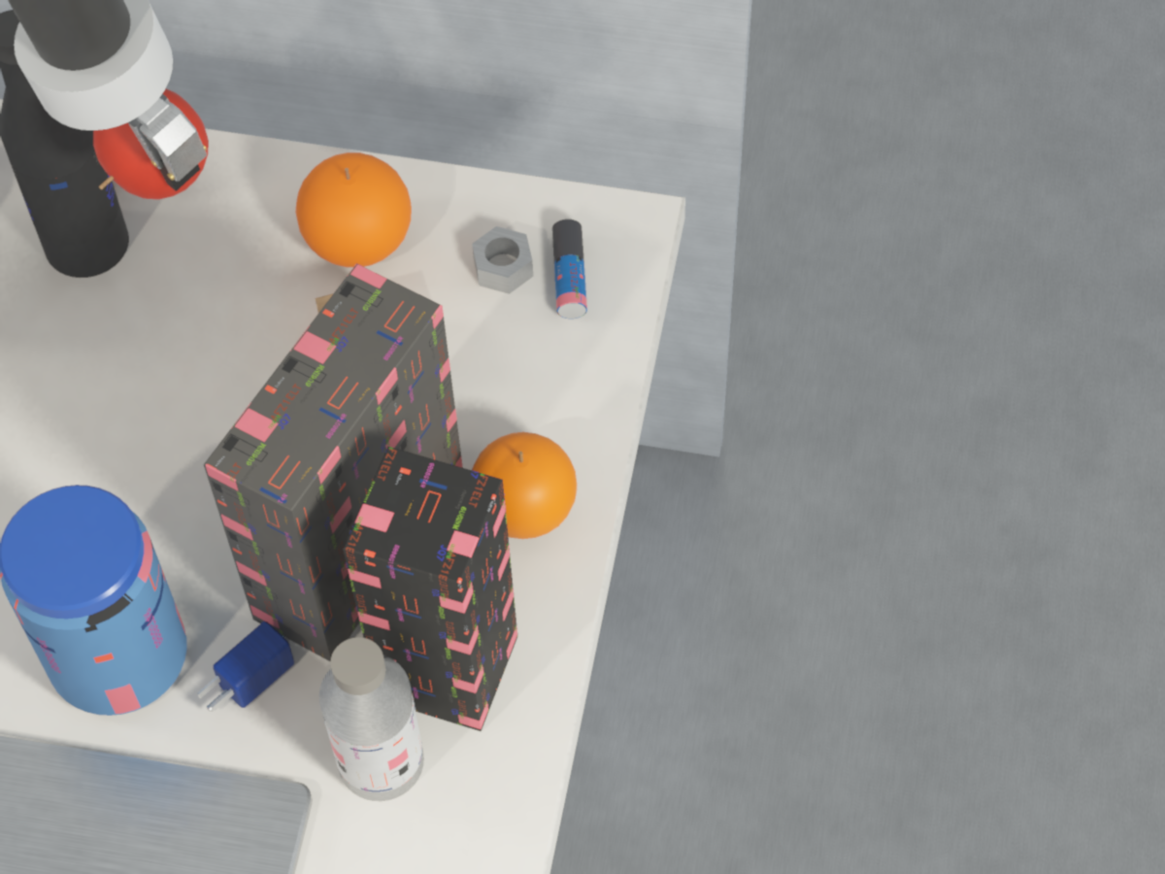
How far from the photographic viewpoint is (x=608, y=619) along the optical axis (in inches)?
94.17

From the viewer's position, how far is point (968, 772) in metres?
2.30

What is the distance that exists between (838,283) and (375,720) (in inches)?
53.53

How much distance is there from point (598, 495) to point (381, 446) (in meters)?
0.20

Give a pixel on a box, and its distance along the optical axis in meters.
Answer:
(436, 582), 1.286 meters

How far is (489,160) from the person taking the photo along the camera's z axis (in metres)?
2.11

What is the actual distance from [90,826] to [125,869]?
36 millimetres

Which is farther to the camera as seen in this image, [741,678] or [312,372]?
[741,678]

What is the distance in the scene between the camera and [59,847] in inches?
55.48

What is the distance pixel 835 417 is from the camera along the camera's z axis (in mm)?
2508

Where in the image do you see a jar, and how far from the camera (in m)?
(92, 599), 1.339 m

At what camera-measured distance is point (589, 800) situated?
229.3cm

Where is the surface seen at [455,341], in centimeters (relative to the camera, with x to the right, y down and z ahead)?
(-8.7, -6.6, 160.1)

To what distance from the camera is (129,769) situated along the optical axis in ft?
4.70

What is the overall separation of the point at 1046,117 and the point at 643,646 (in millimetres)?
820

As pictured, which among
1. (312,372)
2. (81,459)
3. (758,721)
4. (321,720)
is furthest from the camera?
(758,721)

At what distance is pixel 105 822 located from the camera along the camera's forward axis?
141.7 cm

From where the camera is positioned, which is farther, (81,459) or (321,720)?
(81,459)

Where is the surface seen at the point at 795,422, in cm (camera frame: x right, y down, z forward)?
(22.8, -1.5, 250.5)
